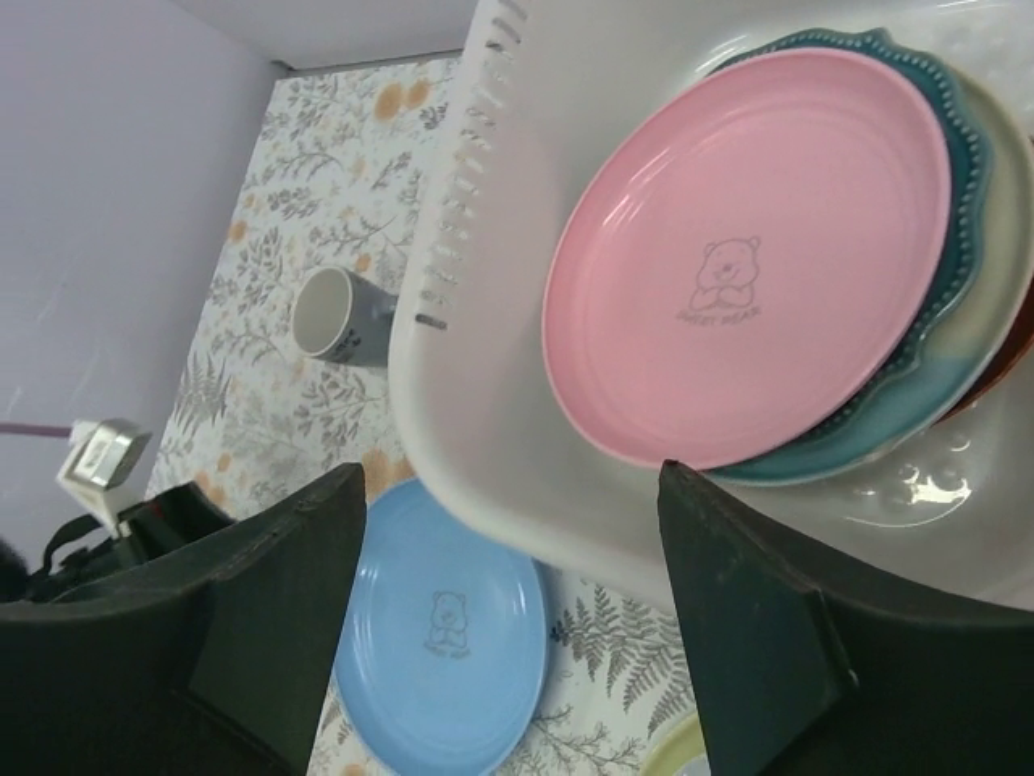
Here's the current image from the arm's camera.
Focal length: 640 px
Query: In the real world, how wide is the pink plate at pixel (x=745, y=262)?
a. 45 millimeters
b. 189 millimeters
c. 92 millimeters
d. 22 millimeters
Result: b
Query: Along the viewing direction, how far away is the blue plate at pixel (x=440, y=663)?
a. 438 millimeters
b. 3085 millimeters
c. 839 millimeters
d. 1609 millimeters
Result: a
